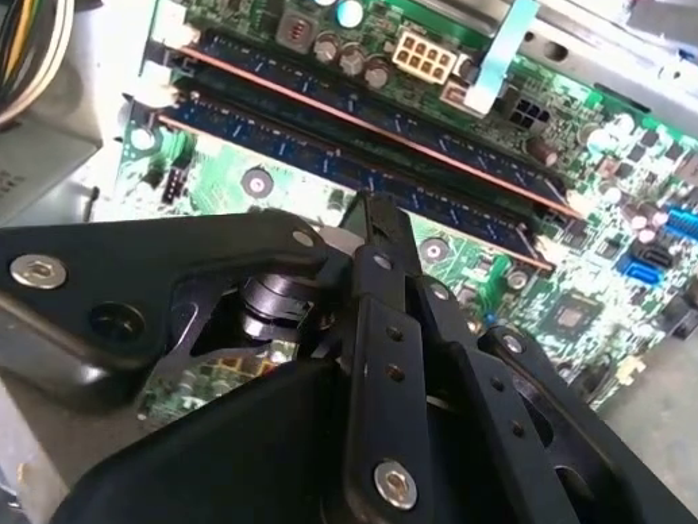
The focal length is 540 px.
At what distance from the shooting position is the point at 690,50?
0.501 ft

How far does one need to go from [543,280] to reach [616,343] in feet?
0.176

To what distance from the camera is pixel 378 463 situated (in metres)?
0.065

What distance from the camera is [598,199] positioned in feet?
0.673

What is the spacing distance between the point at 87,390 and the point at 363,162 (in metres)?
0.135

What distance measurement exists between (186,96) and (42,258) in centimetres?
11.3

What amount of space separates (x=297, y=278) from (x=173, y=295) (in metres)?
0.031

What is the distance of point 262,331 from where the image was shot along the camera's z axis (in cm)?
10.7

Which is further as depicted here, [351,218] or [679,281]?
[679,281]

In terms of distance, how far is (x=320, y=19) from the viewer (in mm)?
169

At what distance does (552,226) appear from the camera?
208mm

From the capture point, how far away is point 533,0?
0.158 m

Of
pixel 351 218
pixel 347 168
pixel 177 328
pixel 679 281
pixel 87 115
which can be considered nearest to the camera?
pixel 177 328

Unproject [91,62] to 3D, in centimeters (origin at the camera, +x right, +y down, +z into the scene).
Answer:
(-9.1, -7.1, 18.8)

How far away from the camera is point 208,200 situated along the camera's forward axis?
20.6cm

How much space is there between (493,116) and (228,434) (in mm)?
156

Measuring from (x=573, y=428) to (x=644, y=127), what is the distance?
5.54 inches

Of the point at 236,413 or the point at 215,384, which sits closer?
the point at 236,413

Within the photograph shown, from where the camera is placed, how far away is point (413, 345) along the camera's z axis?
91 millimetres

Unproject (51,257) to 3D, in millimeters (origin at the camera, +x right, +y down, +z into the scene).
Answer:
(-40, -1, 73)

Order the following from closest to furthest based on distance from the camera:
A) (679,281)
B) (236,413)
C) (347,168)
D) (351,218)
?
(236,413), (351,218), (347,168), (679,281)

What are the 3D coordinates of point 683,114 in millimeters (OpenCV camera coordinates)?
(130, -57, 201)

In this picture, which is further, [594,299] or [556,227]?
[594,299]
